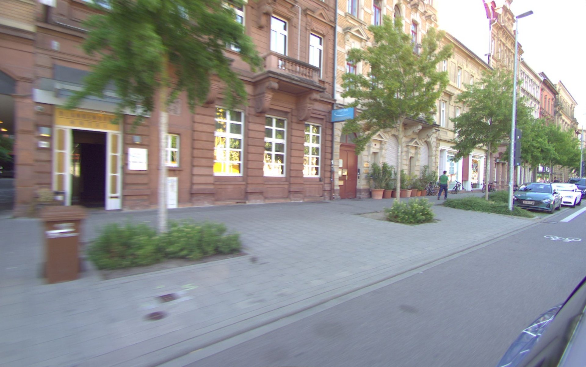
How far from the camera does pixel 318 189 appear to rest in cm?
1520

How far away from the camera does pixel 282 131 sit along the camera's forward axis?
14.4m

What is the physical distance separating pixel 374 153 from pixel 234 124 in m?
9.58

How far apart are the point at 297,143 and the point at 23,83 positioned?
955 centimetres

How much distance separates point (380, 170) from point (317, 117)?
499cm

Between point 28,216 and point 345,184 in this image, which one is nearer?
point 28,216

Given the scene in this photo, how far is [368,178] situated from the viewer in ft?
57.9

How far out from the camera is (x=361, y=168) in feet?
57.3

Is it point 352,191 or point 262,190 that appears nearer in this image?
point 262,190

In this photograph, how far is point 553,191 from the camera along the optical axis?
49.7 feet

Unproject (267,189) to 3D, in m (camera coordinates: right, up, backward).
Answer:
(-0.94, -0.41, -13.19)

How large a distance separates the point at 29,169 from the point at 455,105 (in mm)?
28063

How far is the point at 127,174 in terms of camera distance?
31.0 feet

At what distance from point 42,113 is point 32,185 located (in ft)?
6.03

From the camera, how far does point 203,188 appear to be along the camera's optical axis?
1103cm

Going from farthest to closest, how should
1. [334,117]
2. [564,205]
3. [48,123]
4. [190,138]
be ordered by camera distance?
[564,205] → [334,117] → [190,138] → [48,123]

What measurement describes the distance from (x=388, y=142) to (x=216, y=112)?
11907mm

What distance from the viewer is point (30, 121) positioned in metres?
7.87

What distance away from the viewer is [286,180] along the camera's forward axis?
1396 cm

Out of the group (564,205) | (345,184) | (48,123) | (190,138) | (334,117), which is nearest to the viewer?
(48,123)

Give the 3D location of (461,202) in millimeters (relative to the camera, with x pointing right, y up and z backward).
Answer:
(8319, -1057, -14650)

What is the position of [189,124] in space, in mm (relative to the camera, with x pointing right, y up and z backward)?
(-3540, 1895, -10833)

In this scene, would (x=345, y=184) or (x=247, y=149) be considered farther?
(x=345, y=184)
